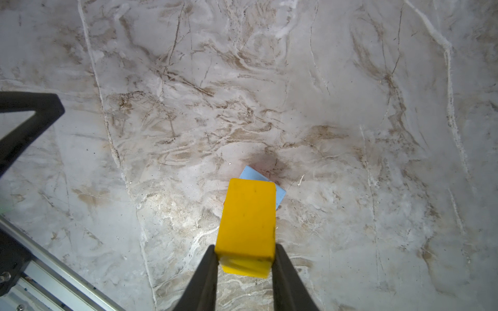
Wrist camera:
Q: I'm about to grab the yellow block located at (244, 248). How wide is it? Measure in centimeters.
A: Around 3.0 centimeters, I'd say.
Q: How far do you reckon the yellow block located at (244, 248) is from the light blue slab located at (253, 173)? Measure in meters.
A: It comes to 0.136 meters.
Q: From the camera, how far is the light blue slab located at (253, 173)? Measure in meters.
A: I'd say 0.221 meters.
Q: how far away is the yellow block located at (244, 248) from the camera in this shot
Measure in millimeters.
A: Close to 87 millimeters.
